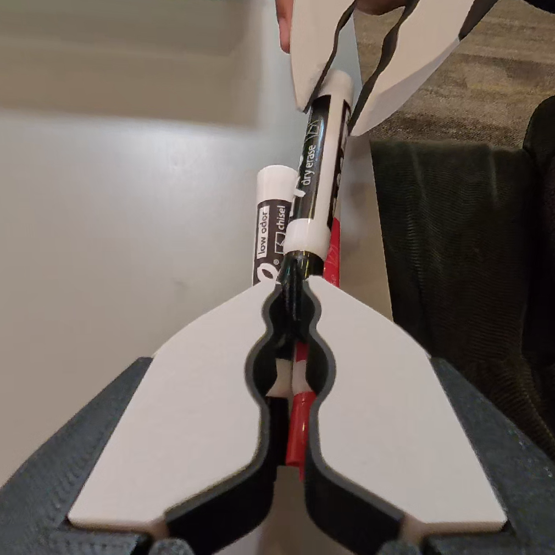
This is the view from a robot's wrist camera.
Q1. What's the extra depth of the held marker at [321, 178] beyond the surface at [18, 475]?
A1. The held marker at [321, 178] sits 10.1 centimetres further back.

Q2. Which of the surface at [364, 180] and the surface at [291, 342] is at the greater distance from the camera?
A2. The surface at [364, 180] is more distant.

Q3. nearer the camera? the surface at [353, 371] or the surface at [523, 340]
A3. The surface at [353, 371] is closest.

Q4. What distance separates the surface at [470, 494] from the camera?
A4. Looks like 6.4 centimetres.

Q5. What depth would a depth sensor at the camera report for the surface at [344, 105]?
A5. The camera is 19.3 centimetres from the surface at [344, 105].

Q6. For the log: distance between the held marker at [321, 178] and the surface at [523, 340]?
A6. They're about 19.2 centimetres apart.

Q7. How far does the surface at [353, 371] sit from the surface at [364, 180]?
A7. That's roughly 19.7 centimetres.

